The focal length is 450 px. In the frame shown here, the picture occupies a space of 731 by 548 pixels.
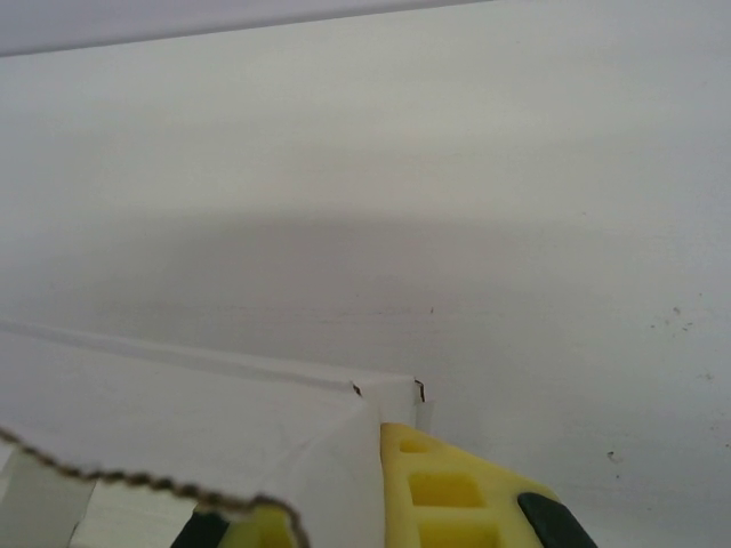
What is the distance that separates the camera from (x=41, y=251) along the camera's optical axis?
283mm

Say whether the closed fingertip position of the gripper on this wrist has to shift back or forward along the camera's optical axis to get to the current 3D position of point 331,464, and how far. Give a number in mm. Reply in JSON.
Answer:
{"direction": "back", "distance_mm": 19}

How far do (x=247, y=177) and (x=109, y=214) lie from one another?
0.312 feet

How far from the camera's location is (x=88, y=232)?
284 mm

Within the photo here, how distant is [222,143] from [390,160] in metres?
0.12

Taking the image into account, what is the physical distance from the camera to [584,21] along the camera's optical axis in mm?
304

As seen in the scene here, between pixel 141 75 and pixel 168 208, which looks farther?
pixel 141 75

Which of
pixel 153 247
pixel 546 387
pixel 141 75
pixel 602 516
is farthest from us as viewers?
pixel 141 75

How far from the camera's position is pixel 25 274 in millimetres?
275

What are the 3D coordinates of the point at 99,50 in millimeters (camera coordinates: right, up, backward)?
(-244, 203, -402)

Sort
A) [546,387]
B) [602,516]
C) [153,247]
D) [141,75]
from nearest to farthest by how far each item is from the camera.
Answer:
1. [602,516]
2. [546,387]
3. [153,247]
4. [141,75]

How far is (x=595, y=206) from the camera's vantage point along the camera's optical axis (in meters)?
0.23

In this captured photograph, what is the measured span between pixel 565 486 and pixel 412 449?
4.83 inches

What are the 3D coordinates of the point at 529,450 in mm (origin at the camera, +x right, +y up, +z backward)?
(65, -71, -179)

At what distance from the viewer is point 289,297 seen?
23.4 centimetres

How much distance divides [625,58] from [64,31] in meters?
0.48

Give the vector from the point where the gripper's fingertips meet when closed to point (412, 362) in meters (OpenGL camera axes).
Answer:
(0.020, -0.005, -0.111)

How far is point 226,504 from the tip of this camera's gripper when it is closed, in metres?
0.04

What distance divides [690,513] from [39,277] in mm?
348

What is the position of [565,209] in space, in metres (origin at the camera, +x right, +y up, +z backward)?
(0.103, 0.034, -0.232)

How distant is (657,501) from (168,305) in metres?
0.24

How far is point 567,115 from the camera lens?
264mm

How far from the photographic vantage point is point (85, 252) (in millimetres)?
276

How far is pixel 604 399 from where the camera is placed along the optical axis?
18.3 cm

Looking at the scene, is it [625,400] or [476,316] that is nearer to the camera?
[625,400]

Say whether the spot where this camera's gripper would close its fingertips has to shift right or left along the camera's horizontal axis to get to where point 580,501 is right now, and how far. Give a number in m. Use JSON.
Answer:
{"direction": "right", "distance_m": 0.079}

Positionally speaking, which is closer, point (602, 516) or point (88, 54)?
point (602, 516)
